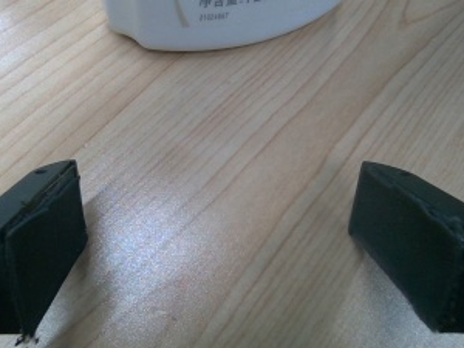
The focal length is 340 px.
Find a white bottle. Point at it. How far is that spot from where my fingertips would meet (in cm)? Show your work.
Where the fingertips would meet: at (226, 204), depth: about 11.2 cm
White bottle: at (170, 25), depth: about 12.1 cm
Forward = object depth - fingertip depth = 12.1 - 11.2 = 0.9 cm
Right of the fingertips: about -1.9 cm
Down from the fingertips: about -6.5 cm
Total distance = sqrt(forward^2 + right^2 + down^2) = sqrt(0.9^2 + (-1.9)^2 + (-6.5)^2) = 6.8 cm
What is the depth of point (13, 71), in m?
0.127
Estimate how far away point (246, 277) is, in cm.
9.7
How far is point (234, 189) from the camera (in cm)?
10.8
